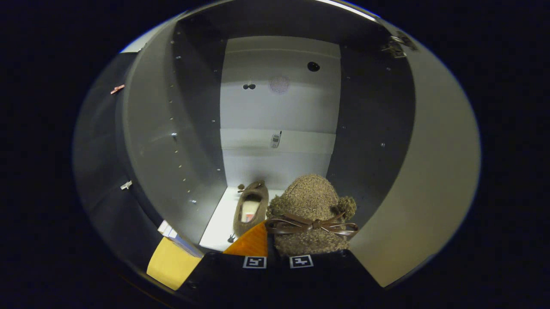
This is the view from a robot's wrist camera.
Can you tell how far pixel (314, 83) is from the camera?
Around 11.9 inches
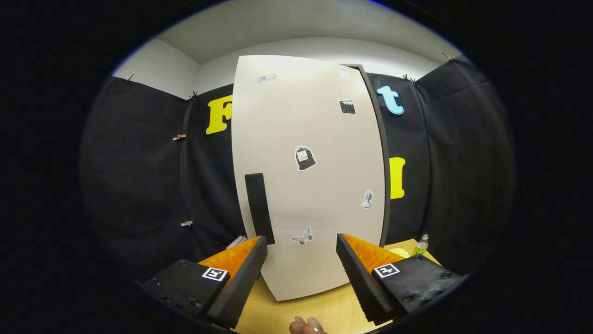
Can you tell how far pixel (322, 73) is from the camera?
Around 11.5 inches
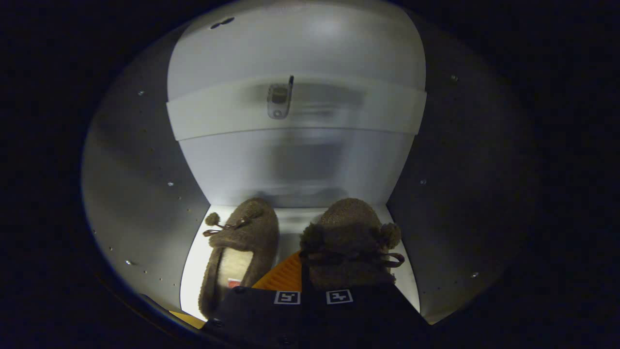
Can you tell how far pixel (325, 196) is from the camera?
Around 9.4 inches
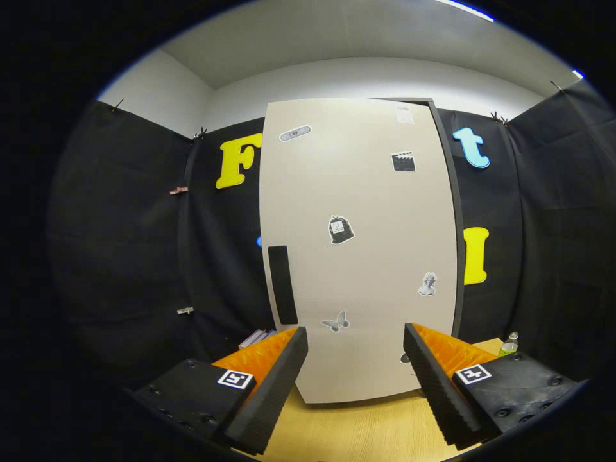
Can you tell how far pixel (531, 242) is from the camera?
Around 21.7 inches
